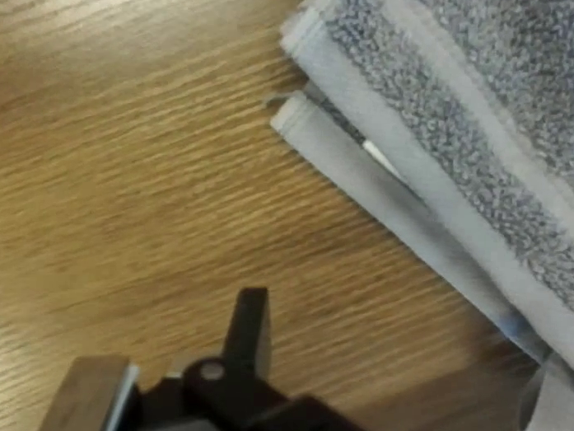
<question>Can you measure the spot at pixel (175, 240) to the spot at pixel (103, 227)? Use inches. A rough figure will do. Format: JSON</question>
<answer>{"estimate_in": 1}</answer>
<question>What's the camera's distance to the spot at pixel (165, 121)? Use inches. A rough figure will do. Format: JSON</question>
<answer>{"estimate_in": 8}</answer>
<question>Is the spot at pixel (570, 2) nearer to the camera than the spot at pixel (341, 267), or the other way round? Format: JSON</question>
<answer>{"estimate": "spot at pixel (570, 2)"}</answer>
<question>Estimate, in the real 3D scene, the distance from the spot at pixel (165, 121) to the spot at pixel (341, 267). Use inches. A rough figure will do. Format: JSON</question>
<answer>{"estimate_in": 3}</answer>
<question>I'd like the distance from the camera to the spot at pixel (7, 202). Use inches. A rough figure will do. Format: JSON</question>
<answer>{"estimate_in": 9}</answer>
<question>Does the gap between the lens and the spot at pixel (175, 240) exceed 16 inches? Format: JSON</question>
<answer>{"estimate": false}</answer>
<question>i need the depth for the spot at pixel (103, 227)
Use inches. A rough figure will do. Format: JSON</question>
<answer>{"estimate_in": 9}</answer>
<question>Length of the straight line joining the spot at pixel (570, 2) and the spot at pixel (7, 202)? Use inches. A rough figure will do. Format: JSON</question>
<answer>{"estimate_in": 8}</answer>
